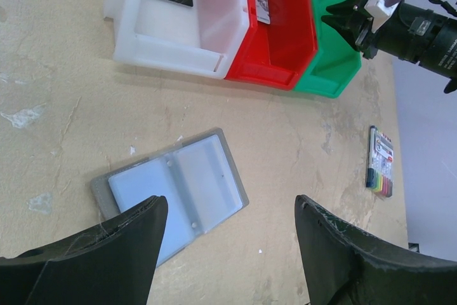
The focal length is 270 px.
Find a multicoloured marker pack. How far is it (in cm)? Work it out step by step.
Pixel: (379, 183)
Opposite edges: (379, 194), (381, 132)
Apparent size = sqrt((381 - 379)^2 + (194 - 132)^2) = 62 px
Physical size ≈ 14.5 cm
Depth = focal length * physical size / apparent size = 270 * 14.5 / 62 = 63.1 cm
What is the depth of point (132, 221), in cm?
10.1
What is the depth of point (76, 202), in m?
0.232
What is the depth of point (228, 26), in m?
0.285
